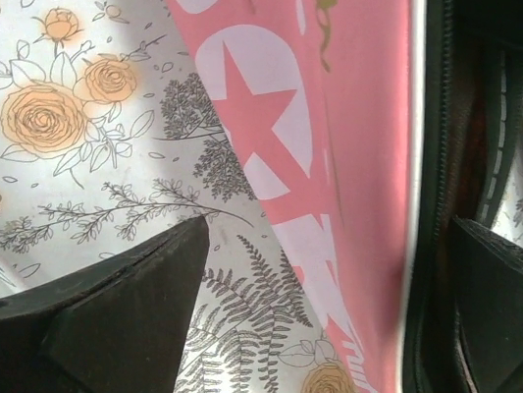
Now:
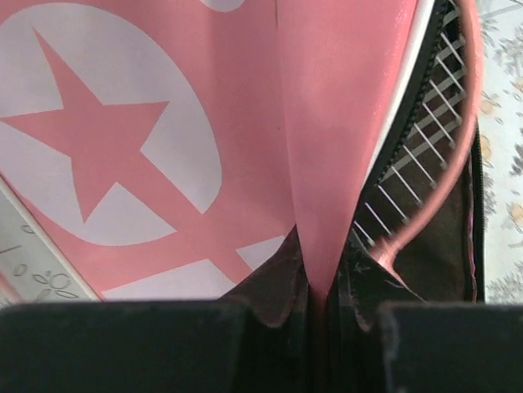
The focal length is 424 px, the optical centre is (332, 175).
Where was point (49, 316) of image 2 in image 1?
on the gripper
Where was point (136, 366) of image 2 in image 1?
on the gripper
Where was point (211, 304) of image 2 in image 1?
on the gripper
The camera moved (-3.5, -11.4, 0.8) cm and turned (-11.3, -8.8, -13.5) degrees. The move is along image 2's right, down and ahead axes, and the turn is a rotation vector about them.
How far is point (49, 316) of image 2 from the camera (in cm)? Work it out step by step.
In image 1: it moves with the camera, so can't triangulate
Estimated depth ≈ 3.3 cm
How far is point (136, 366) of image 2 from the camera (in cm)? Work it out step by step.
In image 1: it moves with the camera, so can't triangulate
Estimated depth ≈ 3.1 cm
